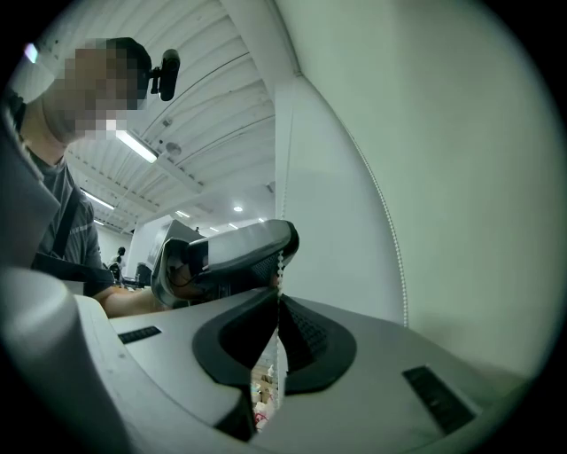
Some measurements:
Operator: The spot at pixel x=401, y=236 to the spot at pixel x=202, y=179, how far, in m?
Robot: 2.495
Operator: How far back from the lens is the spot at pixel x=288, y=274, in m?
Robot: 0.250
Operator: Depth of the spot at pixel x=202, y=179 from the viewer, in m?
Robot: 2.002
